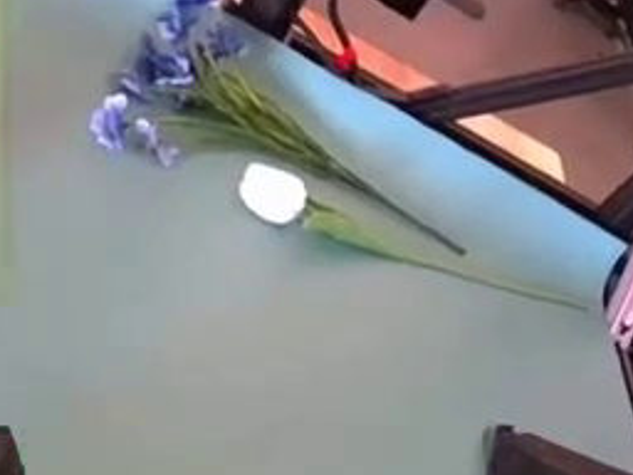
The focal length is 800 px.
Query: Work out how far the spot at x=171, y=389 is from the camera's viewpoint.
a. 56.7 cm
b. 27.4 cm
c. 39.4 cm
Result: c.
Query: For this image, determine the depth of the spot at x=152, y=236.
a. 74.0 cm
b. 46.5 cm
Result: b.
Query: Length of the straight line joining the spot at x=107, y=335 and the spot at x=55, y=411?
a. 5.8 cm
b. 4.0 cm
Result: a.
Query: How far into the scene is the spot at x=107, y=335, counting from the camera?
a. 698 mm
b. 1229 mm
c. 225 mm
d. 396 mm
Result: d.
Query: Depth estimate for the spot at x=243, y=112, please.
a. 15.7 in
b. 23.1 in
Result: b.
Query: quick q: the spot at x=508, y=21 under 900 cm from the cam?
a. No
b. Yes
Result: b.
